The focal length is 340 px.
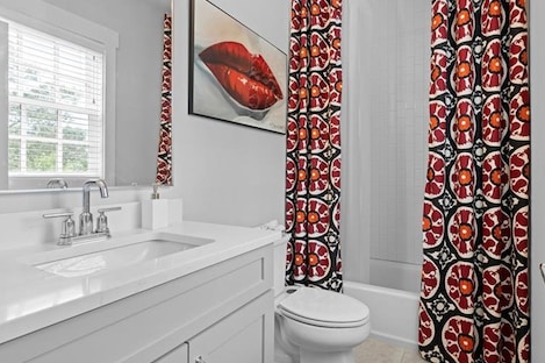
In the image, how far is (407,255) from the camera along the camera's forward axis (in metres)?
2.79

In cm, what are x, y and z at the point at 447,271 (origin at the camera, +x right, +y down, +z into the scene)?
(97, 50, 185)

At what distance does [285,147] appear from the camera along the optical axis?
244 cm

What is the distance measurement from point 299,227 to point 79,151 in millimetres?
1485

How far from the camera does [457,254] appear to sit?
182 centimetres

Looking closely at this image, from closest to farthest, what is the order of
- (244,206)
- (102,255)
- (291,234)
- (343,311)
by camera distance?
(102,255) → (343,311) → (244,206) → (291,234)

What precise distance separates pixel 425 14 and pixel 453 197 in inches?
64.7

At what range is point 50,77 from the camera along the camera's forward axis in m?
1.14

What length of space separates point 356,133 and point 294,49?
2.44 ft

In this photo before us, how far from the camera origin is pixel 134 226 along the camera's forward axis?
140cm

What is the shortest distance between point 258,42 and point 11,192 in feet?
5.00

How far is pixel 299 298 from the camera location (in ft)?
5.88

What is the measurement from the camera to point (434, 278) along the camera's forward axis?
1.89 meters

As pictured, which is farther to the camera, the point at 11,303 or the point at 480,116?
the point at 480,116

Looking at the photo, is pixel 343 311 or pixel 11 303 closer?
pixel 11 303

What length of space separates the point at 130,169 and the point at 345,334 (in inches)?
45.5

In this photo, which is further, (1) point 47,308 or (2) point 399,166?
(2) point 399,166

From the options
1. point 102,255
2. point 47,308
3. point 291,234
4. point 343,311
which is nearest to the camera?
point 47,308

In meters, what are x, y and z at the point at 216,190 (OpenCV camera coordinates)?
(-0.29, 0.04, 1.84)

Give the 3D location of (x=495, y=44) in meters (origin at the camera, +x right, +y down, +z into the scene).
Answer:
(1.15, -0.71, 1.68)

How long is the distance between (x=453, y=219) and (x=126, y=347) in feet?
5.61

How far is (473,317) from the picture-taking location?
5.86 ft

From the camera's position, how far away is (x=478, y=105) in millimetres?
1776
